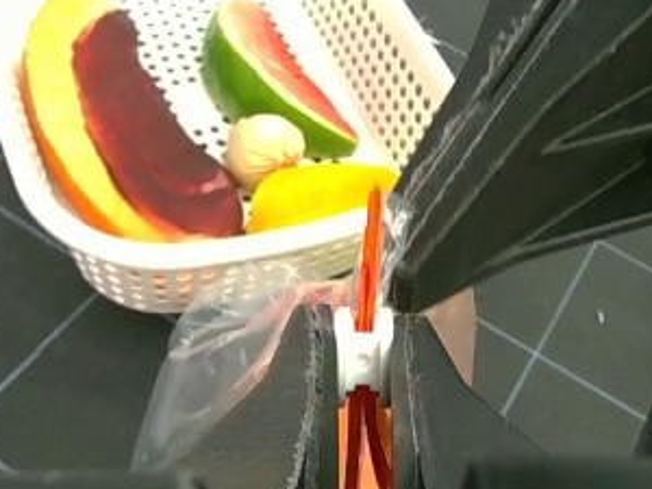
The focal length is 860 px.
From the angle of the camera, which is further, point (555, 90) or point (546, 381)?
point (546, 381)

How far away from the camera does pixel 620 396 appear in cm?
46.9

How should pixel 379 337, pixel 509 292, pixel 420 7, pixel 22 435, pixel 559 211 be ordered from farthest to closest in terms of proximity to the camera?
pixel 420 7 > pixel 509 292 > pixel 22 435 > pixel 559 211 > pixel 379 337

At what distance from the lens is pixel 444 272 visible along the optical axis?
0.500 feet

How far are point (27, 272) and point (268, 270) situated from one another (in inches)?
5.78

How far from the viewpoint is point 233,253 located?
0.391m

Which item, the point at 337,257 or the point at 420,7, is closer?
the point at 337,257

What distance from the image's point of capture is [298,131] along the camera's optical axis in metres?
0.519

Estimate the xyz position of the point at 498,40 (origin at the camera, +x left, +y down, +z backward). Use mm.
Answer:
(-32, -37, -154)

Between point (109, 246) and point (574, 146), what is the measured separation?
27.1 centimetres

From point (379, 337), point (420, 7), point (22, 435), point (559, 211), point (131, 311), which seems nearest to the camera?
point (379, 337)

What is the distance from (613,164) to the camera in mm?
174

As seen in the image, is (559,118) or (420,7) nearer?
(559,118)

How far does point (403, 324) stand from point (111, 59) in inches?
17.65

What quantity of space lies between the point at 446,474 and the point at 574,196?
0.343ft

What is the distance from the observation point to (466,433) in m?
0.090

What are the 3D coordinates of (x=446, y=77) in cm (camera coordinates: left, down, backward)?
(-7.0, -9.7, -48.9)

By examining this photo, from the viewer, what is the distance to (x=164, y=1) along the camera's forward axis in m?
0.611

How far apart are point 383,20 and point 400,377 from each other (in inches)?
17.68

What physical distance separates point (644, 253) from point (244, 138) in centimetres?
26.4

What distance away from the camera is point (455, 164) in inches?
5.88

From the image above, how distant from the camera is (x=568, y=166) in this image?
16.0cm

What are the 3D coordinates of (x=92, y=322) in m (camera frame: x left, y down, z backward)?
(0.121, 0.040, -0.454)
